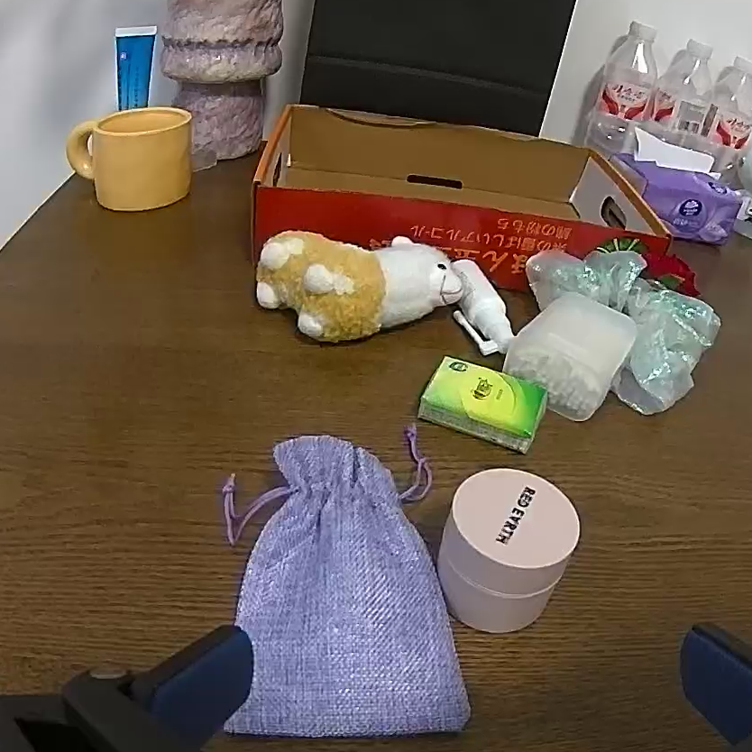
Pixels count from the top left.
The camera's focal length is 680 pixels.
Operator: depth of the plush sheep
Roughly is fine.
Robot: The plush sheep sits 16 inches from the camera.
Operator: Could you check which is nearer to the camera, the yellow mug or the purple tissue pack at 687,197?
Robot: Comparing the yellow mug with the purple tissue pack at 687,197, the nearer to the camera is the yellow mug.
Operator: distance from the black paper bag at 444,13 to the green tissue pack at 484,402? Roughly is fine.
Robot: The Euclidean distance from the black paper bag to the green tissue pack at 484,402 measures 17 inches.
Operator: Camera-to-red cardboard box range? Roughly is fine.
Robot: Relative to the camera, the red cardboard box sits at a depth of 19 inches.
Operator: The pink round jar and the small white bottle: which one is nearer to the camera?
Robot: Depth-wise, of the pink round jar and the small white bottle, the nearer is the pink round jar.
